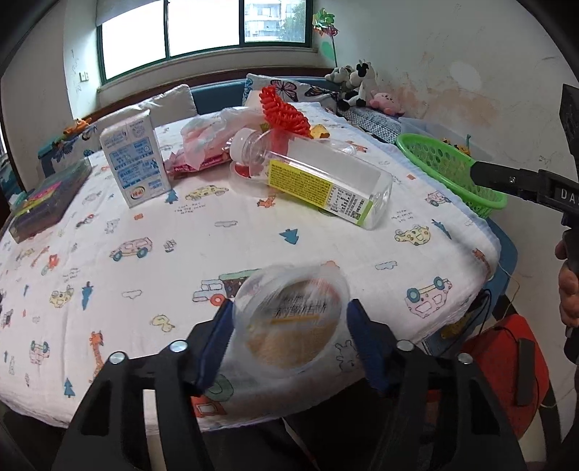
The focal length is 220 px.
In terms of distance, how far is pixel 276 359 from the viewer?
10.9 centimetres

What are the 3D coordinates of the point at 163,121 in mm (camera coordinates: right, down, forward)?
(-672, -671, 913)

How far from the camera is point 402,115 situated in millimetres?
1053

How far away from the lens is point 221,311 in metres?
0.099

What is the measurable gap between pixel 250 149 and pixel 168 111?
111.9 cm

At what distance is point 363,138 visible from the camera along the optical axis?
380mm

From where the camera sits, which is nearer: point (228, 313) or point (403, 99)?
point (228, 313)

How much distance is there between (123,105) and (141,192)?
5.303 ft

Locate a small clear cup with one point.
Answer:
(291,321)

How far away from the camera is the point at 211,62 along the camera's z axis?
1.316 meters

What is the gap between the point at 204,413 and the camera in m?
0.101

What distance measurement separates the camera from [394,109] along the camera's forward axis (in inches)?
40.20

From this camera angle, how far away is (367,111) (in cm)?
109.0

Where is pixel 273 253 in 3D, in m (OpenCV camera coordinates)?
(-0.012, 0.005, 0.182)

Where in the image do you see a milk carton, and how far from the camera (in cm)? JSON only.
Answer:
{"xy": [134, 159], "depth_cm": 19.6}

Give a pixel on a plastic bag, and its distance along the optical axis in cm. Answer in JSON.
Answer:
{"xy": [217, 134], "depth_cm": 20.1}

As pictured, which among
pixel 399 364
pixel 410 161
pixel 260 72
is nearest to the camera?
pixel 399 364

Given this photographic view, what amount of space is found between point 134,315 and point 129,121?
201 millimetres

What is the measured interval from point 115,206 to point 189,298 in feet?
0.693

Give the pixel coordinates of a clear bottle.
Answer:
(315,181)

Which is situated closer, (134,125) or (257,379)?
(257,379)
